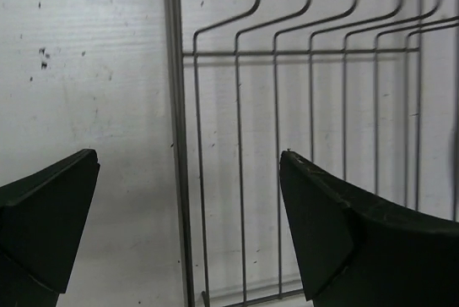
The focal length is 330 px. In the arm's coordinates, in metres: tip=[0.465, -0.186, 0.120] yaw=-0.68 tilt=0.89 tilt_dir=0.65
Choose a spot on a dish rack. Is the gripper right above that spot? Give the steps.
Dish rack: at (320, 33)
Spot straight below the gripper: (154, 139)
Gap right in the picture: about 0.136 m
Gap up in the picture: about 0.085 m
Picture right, in the arm's axes = (cos(yaw), sin(yaw)) = (cos(-0.68), sin(-0.68)) = (0.778, -0.629)
Picture up, in the arm's axes = (-sin(yaw), cos(yaw)) = (0.629, 0.778)
Move = gap right * picture right + gap up * picture up = 0.136 * (0.778, -0.629) + 0.085 * (0.629, 0.778) = (0.159, -0.019) m
Goal = tip + move = (0.465, -0.186) + (0.159, -0.019) = (0.624, -0.205) m
Distance to move = sqrt(0.159^2 + (-0.019)^2) = 0.160 m
Lined up (within 0.02 m)? 0.160 >= 0.02, so no
